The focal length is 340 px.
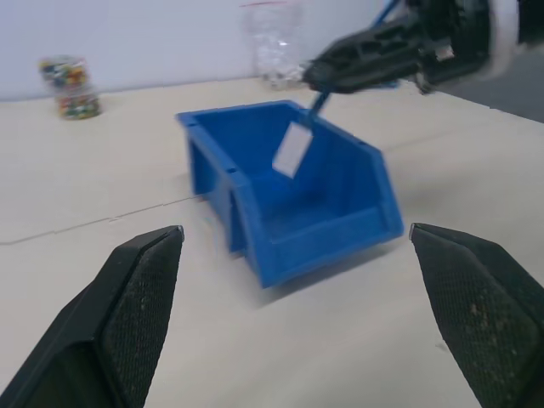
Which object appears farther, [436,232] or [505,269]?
[436,232]

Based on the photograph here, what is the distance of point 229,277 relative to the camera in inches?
9.79

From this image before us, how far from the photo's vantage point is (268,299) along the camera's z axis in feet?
0.771

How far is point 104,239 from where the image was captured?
279mm

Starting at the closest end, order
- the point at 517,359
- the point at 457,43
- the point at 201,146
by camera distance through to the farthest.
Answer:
the point at 517,359 < the point at 457,43 < the point at 201,146

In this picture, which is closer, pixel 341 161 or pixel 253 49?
pixel 341 161

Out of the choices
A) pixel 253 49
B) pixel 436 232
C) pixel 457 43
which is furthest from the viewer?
pixel 253 49

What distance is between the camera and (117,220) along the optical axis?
299 mm

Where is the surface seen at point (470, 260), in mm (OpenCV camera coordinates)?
(44, 12, 74)

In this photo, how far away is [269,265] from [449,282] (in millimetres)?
138

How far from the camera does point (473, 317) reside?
2.83 inches

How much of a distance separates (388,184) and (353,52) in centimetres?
9.8

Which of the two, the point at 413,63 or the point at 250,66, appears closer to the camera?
the point at 413,63

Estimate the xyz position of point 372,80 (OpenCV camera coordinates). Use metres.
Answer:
(0.062, -0.078, 0.207)

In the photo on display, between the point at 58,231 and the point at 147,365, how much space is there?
0.261 m

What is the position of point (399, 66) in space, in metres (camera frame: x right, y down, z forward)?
(0.078, -0.084, 0.202)

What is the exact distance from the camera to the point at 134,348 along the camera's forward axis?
0.223ft

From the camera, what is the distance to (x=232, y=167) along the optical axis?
0.223 metres

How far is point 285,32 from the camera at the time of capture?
686 millimetres

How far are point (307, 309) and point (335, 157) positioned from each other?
0.133m

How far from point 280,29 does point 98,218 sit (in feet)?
1.834

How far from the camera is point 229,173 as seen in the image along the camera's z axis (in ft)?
0.713

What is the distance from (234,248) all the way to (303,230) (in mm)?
55
